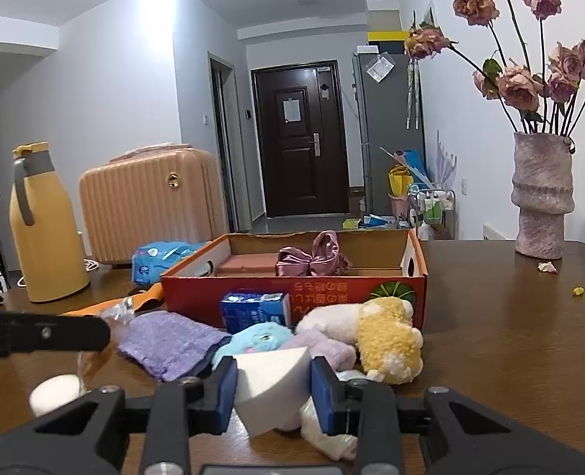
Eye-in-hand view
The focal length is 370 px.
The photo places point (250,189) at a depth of 14.9 ft.
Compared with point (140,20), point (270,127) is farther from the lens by 7.2 ft.
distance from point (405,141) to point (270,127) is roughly 7.6 ft
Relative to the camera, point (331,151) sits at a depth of 15.5 ft.
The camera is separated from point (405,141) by 9.6 ft.
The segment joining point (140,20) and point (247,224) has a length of 8.6 ft.
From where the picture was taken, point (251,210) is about 15.0 ft away.
